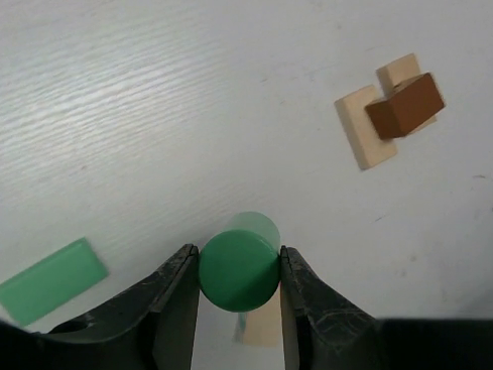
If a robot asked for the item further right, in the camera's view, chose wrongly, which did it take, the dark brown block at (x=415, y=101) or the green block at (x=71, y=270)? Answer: The green block.
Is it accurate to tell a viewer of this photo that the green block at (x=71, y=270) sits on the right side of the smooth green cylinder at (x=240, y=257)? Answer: No.
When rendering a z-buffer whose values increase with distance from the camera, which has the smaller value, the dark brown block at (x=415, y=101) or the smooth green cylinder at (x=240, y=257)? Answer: The smooth green cylinder.
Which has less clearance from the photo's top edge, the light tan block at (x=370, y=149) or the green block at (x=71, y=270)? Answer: The light tan block.
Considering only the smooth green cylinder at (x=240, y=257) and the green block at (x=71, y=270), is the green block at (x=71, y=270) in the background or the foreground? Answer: The background.
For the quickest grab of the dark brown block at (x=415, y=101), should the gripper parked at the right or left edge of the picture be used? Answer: Right.
